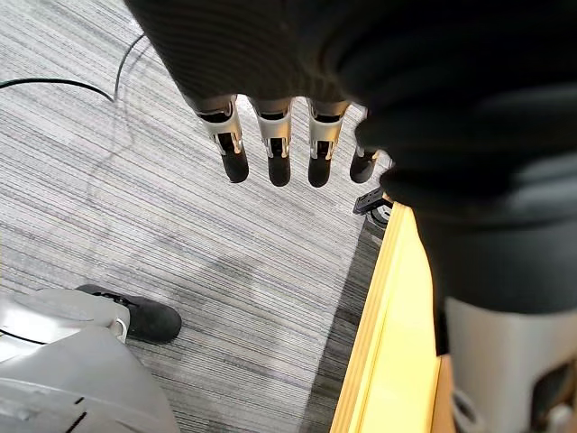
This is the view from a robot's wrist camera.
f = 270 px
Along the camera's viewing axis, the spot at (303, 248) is 0.63 m out.
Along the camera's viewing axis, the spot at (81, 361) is 0.21 m out.
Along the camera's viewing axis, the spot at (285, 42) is 0.07 m out.
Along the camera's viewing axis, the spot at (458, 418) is 0.07 m out.
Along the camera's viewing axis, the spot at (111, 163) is 0.51 m out.
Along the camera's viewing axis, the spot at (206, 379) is 0.50 m out.
